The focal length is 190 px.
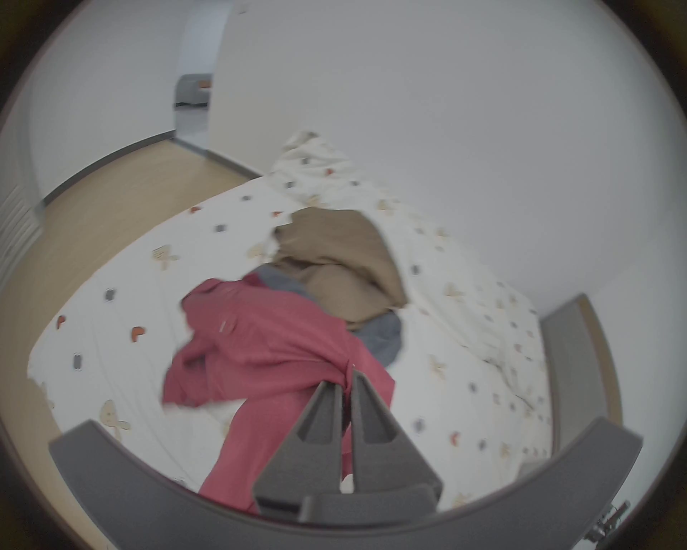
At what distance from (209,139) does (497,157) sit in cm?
201.3

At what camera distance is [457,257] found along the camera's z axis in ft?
2.634

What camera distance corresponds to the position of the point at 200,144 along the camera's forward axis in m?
1.330

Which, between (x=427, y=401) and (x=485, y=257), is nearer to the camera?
(x=427, y=401)

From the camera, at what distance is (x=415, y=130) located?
670 millimetres

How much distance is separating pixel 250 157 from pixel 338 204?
982 mm

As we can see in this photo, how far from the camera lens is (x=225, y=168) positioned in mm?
1296

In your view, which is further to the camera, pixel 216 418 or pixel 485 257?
pixel 485 257

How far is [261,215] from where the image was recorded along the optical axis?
0.576m

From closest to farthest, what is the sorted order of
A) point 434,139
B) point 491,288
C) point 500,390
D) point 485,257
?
point 500,390 → point 434,139 → point 491,288 → point 485,257

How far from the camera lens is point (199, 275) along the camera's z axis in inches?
15.04

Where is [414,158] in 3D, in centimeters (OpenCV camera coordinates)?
(33.4, -54.9, 75.2)

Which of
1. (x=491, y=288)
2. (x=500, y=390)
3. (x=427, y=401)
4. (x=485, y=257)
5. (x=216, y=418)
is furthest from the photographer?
(x=485, y=257)

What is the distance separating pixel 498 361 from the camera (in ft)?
1.772

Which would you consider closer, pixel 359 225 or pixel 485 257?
pixel 359 225

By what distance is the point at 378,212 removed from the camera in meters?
0.717

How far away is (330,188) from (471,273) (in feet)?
2.441

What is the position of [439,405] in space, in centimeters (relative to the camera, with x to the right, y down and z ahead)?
(26.1, 35.4, 40.5)

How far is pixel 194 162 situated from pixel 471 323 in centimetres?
223.5

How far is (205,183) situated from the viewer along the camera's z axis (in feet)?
3.621

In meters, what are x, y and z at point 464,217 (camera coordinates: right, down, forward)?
(0.607, -0.290, 0.810)

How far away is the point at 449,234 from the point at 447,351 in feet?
2.079

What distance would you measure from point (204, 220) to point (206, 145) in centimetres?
165.9
